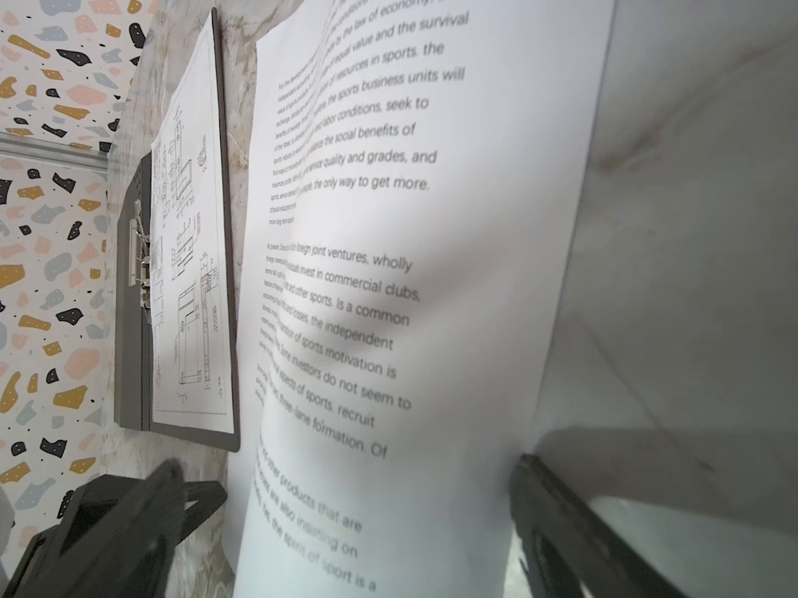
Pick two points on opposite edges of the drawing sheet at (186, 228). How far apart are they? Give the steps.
True size: about 29.9 cm
Opposite edges: (182, 76), (193, 427)
Apparent size = sqrt((193 - 182)^2 + (427 - 76)^2) = 351 px
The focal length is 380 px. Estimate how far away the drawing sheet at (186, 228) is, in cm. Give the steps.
Depth = focal length * true size / apparent size = 380 * 29.9 / 351 = 32.4 cm
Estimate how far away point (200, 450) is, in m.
0.283
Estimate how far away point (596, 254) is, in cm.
8.6
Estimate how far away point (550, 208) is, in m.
0.094
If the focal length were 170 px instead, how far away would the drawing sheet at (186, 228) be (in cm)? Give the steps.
Depth = focal length * true size / apparent size = 170 * 29.9 / 351 = 14.5 cm
